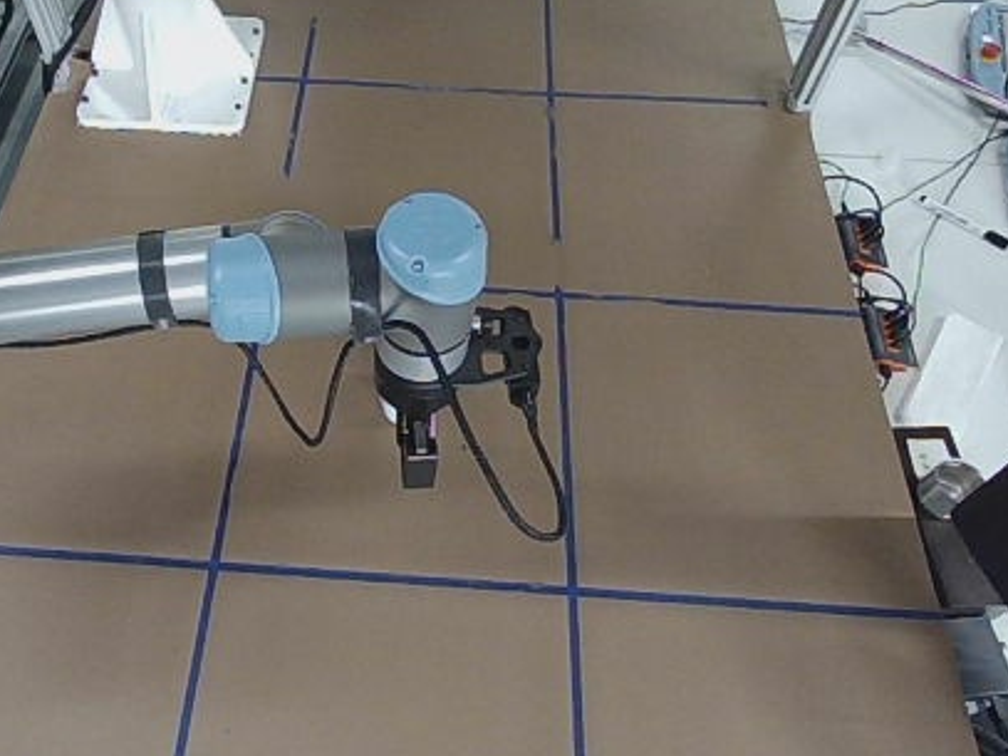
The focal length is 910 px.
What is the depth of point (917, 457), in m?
1.139
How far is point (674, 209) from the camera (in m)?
1.333
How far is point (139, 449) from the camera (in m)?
1.106
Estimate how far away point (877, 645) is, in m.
0.975
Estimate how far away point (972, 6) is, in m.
1.759
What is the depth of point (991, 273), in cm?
139.4
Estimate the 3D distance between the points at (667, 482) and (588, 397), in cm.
13.8
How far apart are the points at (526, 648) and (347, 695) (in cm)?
19.5
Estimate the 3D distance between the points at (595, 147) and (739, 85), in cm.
29.4
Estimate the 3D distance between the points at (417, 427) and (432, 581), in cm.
30.6
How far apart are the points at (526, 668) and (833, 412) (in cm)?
51.0
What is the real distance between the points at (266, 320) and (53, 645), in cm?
56.9
